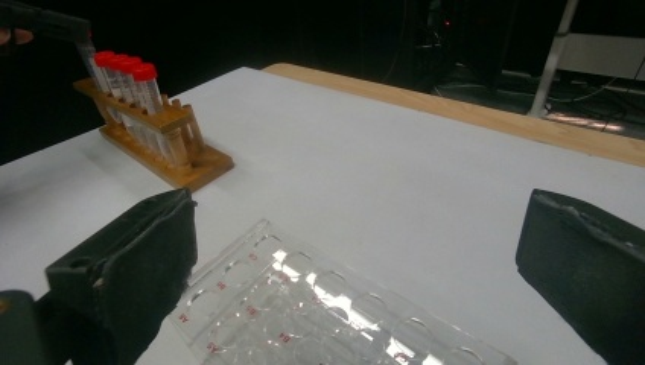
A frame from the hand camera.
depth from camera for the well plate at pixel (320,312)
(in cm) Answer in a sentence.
The well plate at pixel (320,312) is at a depth of 16.5 centimeters.
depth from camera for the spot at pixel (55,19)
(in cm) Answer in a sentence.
The spot at pixel (55,19) is at a depth of 34.1 centimeters.
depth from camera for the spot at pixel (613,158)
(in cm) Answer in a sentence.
The spot at pixel (613,158) is at a depth of 37.4 centimeters.
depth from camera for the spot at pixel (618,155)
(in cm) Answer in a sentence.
The spot at pixel (618,155) is at a depth of 37.7 centimeters.
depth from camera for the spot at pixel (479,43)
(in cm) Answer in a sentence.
The spot at pixel (479,43) is at a depth of 171.3 centimeters.
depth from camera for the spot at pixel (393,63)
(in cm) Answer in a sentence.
The spot at pixel (393,63) is at a depth of 160.8 centimeters.
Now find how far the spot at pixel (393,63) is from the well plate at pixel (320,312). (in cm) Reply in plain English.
Straight-line distance, the well plate at pixel (320,312) to the spot at pixel (393,63): 161.9 centimeters.
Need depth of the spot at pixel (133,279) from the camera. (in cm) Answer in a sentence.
The distance between the lens and the spot at pixel (133,279) is 6.3 centimeters.
